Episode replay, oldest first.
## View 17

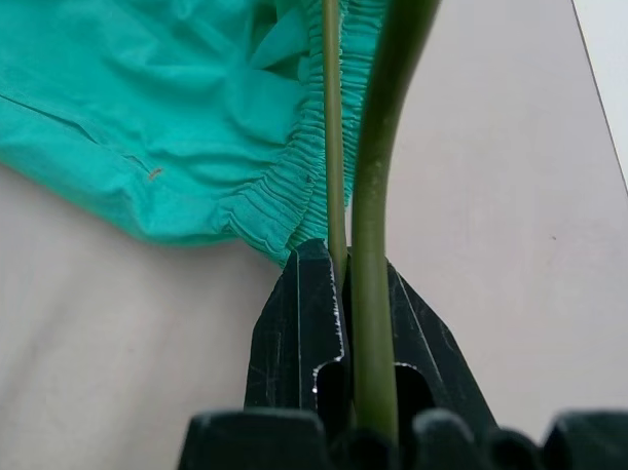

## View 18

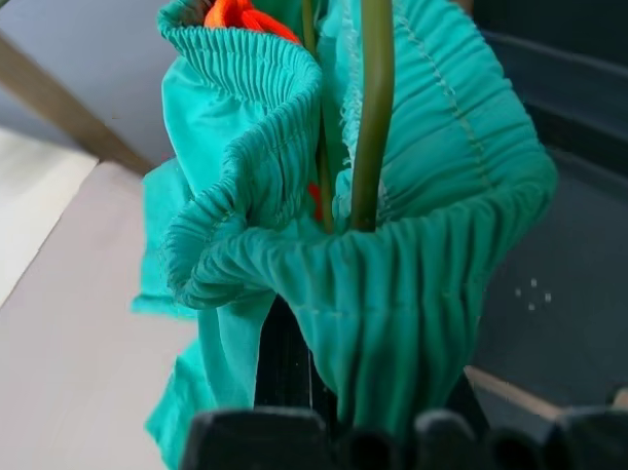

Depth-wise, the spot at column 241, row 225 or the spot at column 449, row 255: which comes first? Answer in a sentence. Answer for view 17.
From the camera's viewpoint, the closer of the spot at column 241, row 225 and the spot at column 449, row 255 is the spot at column 241, row 225.
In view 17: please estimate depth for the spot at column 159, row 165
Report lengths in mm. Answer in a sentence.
Looking through the camera, the spot at column 159, row 165 is about 143mm away.
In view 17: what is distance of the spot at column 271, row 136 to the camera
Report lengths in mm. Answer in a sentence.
Looking through the camera, the spot at column 271, row 136 is about 144mm away.
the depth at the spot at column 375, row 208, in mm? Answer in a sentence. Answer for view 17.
The distance between the camera and the spot at column 375, row 208 comes out to 67mm.
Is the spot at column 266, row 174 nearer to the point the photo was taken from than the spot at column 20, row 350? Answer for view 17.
Yes
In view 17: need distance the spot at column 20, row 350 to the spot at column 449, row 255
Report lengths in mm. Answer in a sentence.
The real-world distance between the spot at column 20, row 350 and the spot at column 449, row 255 is approximately 205mm.
